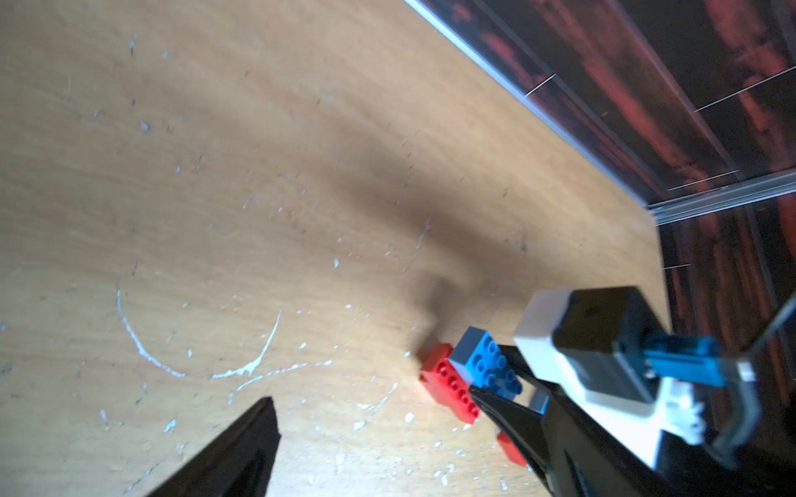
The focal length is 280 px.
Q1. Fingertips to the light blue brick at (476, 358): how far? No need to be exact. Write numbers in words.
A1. Thirteen centimetres

